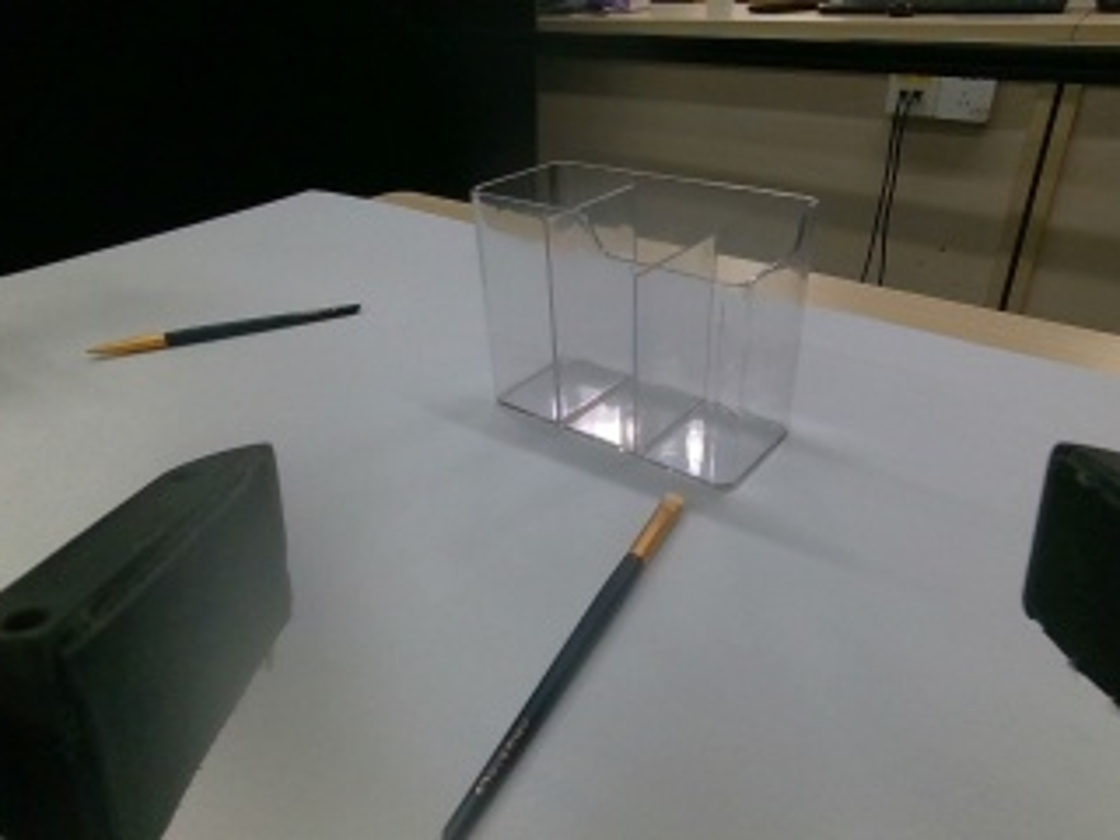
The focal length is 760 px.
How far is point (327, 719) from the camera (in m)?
0.212
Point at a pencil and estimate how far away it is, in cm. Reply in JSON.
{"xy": [614, 593], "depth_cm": 24.4}
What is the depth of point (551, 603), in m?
0.247
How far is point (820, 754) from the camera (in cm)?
19.7
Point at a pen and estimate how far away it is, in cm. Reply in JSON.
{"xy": [236, 327], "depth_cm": 43.5}
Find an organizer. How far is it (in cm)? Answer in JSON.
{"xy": [642, 267], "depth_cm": 27.1}
